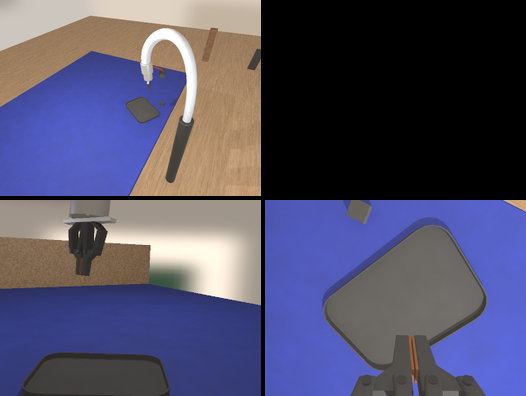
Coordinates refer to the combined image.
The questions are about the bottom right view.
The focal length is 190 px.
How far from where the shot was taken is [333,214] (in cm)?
25.0

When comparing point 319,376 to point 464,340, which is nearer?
point 464,340

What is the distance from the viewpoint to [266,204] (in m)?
0.25

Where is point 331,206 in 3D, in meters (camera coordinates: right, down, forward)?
(-0.084, -0.120, 0.247)

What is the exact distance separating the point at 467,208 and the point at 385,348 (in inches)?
9.57

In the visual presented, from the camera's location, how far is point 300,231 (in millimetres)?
257

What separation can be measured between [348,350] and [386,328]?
0.08 m

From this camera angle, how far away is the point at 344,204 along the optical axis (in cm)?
24.6

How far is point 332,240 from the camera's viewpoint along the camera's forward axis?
0.26m

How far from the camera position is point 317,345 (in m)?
0.32

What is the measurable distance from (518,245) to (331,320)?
0.30m

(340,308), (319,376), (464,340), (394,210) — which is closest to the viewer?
(394,210)

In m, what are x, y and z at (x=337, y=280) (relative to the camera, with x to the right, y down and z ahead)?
(-0.087, -0.027, 0.281)

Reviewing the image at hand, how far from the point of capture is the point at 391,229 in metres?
0.26

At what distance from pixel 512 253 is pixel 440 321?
143mm

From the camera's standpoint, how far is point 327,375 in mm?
342
